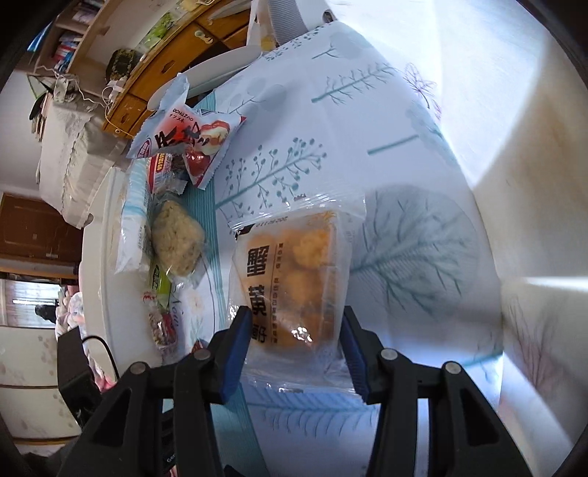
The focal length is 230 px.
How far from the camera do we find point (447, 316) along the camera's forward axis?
0.395 ft

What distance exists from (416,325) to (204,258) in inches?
8.23

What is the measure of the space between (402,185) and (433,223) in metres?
0.035

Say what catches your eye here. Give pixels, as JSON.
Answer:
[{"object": "wooden cabinet", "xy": [165, 62]}]

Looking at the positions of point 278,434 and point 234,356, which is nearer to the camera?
point 234,356

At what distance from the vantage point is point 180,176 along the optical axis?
24.2 centimetres

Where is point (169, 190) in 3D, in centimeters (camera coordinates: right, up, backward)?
(-15.7, 7.9, -24.2)

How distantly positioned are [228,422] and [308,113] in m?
0.345

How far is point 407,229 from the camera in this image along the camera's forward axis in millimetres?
139

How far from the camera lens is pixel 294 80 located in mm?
197

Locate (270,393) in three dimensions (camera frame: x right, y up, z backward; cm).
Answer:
(-2.2, -13.0, -17.8)

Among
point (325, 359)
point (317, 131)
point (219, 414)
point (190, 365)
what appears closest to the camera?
point (190, 365)

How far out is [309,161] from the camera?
0.586 ft

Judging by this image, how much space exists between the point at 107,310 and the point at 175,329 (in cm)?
9.7

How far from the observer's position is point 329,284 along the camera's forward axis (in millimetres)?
105

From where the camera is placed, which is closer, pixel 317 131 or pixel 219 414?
pixel 317 131

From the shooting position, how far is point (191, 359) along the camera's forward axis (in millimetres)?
73

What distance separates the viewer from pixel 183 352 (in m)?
0.241
